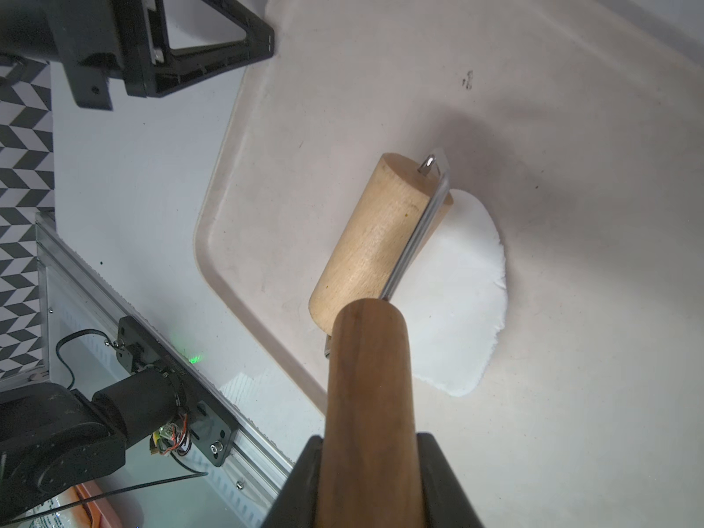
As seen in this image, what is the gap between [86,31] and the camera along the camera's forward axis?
0.454 feet

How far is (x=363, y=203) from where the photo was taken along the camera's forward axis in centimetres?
13.9

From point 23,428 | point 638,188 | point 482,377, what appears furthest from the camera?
point 23,428

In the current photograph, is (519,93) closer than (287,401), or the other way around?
(519,93)

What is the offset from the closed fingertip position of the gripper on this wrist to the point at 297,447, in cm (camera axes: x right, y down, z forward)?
(-5.5, 11.2, 18.6)

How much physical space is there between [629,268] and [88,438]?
0.411 metres

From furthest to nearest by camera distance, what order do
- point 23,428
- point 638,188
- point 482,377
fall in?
point 23,428
point 482,377
point 638,188

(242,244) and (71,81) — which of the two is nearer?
(71,81)

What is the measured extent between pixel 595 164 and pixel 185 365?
0.398 metres

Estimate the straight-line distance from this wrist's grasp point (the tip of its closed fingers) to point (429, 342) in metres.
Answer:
0.112

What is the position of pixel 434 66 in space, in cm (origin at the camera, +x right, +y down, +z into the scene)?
(4.5, -10.0, 16.6)

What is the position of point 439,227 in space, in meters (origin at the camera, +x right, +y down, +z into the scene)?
(0.052, -0.020, 0.178)

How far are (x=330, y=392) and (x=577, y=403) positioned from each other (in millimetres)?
163

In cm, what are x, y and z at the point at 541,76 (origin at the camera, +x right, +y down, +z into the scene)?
(9.1, -8.4, 14.9)

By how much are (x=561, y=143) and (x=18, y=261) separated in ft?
2.321

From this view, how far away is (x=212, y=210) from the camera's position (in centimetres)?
26.2

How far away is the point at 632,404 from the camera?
158 mm

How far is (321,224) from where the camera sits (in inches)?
8.44

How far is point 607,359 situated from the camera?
15.9 centimetres

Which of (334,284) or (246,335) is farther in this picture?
(246,335)

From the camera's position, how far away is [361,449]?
0.221ft

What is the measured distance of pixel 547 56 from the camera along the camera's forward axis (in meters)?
0.146

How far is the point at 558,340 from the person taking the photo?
0.167 meters

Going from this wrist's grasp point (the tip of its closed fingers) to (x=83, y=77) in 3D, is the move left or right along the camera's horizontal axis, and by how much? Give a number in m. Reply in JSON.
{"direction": "left", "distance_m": 0.136}

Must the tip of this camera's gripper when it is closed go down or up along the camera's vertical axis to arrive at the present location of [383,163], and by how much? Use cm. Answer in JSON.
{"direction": "up", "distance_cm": 9.4}

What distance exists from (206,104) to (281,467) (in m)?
0.324

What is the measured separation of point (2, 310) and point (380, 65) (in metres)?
0.701
